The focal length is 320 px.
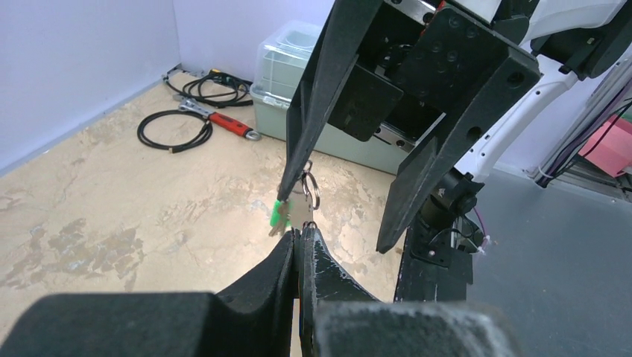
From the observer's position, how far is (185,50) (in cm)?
92.9

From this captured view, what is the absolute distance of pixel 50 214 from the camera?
519 mm

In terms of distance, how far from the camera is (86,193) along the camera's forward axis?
56.0 cm

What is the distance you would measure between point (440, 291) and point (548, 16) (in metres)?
0.41

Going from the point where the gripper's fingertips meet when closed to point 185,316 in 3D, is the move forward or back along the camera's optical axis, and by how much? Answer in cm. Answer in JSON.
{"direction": "back", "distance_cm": 11.6}

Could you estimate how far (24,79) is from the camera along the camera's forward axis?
1.882 feet

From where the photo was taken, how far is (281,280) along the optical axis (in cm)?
8.8

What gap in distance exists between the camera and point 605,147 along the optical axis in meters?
0.81

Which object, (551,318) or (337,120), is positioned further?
(551,318)

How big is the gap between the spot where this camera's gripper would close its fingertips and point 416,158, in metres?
0.09

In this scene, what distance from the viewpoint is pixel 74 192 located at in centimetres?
55.8

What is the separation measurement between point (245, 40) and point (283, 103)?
0.31m

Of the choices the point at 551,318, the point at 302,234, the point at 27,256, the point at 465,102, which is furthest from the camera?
the point at 551,318

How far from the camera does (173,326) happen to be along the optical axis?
0.104 ft

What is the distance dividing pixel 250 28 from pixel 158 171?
0.45 m

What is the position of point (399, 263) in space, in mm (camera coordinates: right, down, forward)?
(137, 144, 560)

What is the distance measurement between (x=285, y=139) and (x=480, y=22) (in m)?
0.60

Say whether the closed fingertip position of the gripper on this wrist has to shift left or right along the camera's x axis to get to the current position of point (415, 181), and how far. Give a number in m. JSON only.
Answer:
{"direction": "right", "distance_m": 0.059}

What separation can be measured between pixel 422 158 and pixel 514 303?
1.606 feet

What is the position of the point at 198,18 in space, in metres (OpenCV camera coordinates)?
(-0.329, -0.437, 0.853)

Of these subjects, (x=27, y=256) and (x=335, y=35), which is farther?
(x=27, y=256)

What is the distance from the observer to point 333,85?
16.3 cm

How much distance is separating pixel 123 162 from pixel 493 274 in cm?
72.7

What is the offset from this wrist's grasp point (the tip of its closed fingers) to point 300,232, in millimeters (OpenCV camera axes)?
(-1, 0, 1)

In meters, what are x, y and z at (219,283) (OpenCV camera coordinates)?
(-0.154, 0.155, 0.483)

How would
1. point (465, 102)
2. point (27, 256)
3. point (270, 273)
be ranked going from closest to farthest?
point (270, 273)
point (465, 102)
point (27, 256)
